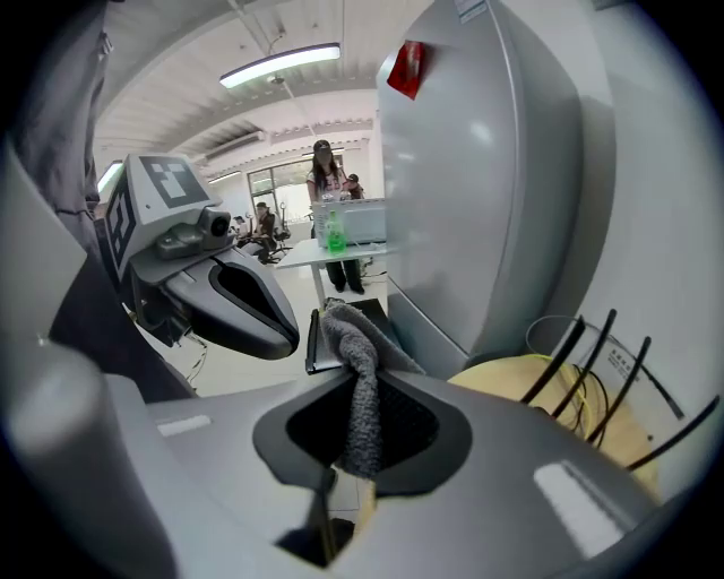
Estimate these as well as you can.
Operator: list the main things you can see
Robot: gripper jaws, fuzzy cloth, another gripper with square markers, tall grey cabinet or fridge, table, green bottle, people, black antenna-like rods, ceiling lights
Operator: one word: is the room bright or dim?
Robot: bright
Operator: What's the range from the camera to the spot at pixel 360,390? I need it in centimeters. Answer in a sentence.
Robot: The distance between the lens and the spot at pixel 360,390 is 9.3 cm.
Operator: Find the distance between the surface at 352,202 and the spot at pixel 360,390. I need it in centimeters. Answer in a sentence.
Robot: A string stretched from the surface at 352,202 to the spot at pixel 360,390 would measure 96.1 cm.
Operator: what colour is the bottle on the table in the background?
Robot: bright green
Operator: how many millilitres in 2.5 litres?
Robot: 2500 ml
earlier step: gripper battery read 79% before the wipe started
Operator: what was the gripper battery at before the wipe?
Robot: 79%
